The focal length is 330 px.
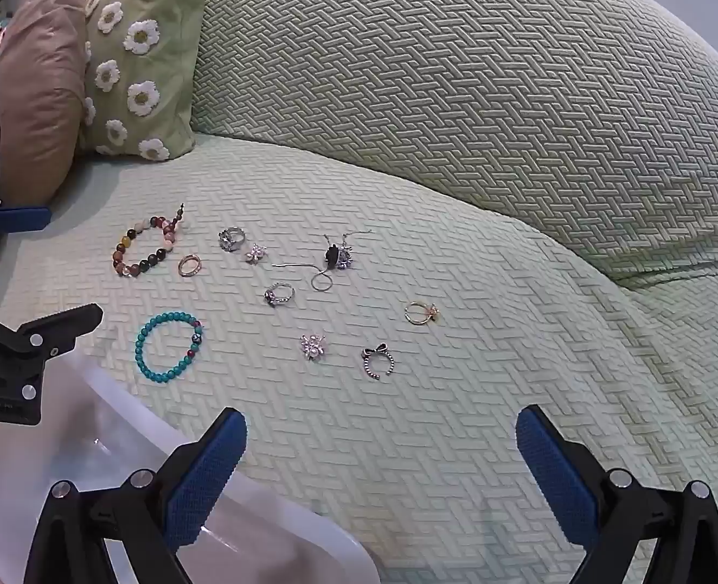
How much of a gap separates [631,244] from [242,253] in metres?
0.41

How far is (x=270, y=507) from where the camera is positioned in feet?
0.39

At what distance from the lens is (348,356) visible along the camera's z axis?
238mm

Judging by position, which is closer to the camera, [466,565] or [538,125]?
[466,565]

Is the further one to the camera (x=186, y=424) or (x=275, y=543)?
(x=186, y=424)

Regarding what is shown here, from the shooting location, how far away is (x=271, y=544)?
0.523ft

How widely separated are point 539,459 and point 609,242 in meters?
0.34

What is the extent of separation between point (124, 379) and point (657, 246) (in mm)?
542

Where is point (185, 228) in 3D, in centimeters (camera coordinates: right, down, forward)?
(-17.5, -6.5, 30.1)

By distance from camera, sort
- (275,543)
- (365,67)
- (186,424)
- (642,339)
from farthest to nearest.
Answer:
(365,67)
(642,339)
(186,424)
(275,543)

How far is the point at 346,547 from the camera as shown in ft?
0.37

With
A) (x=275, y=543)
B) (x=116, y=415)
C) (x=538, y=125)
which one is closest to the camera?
(x=116, y=415)

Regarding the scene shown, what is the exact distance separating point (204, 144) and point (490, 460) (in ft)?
1.59

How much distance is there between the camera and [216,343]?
23.5 centimetres

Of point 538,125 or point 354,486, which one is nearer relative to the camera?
point 354,486

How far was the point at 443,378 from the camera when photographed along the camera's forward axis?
9.07 inches

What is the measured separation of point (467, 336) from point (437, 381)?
0.05m

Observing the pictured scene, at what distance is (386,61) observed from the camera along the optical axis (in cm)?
29.0

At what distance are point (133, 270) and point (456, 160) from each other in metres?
0.34

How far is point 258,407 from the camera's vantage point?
21.1 centimetres

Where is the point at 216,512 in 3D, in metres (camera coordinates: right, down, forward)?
(-0.095, 0.140, 0.167)

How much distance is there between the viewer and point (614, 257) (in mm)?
306

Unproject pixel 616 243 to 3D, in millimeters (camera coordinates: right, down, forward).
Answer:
(291, -60, 295)
